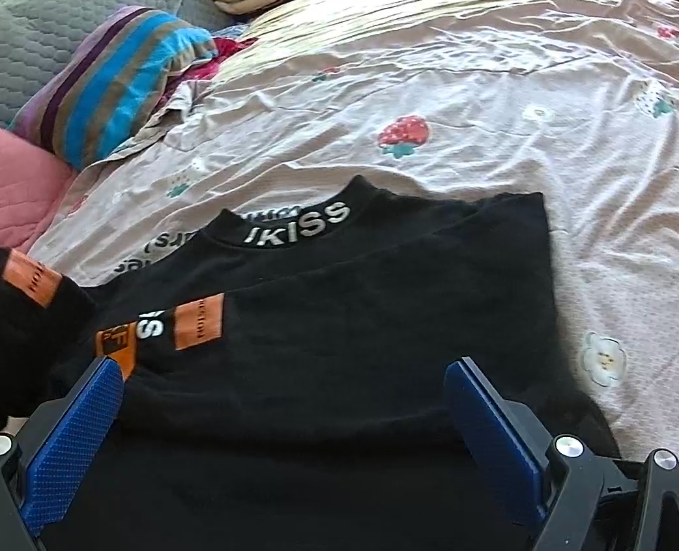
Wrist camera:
(1) Along the viewing direction, how far away is point [441, 337] (millimeters)? Reply in plain English.
Solution: The camera is separated from point [441, 337] by 225 millimeters.
(2) Is point [414, 512] further away from the camera than point [272, 70]?
Solution: No
(3) Give me the direct distance from point [414, 512] to point [441, 337]. In millimeters, please. Reply in plain English.
Solution: In the real scene, point [414, 512] and point [441, 337] are separated by 101 millimeters, point to point.
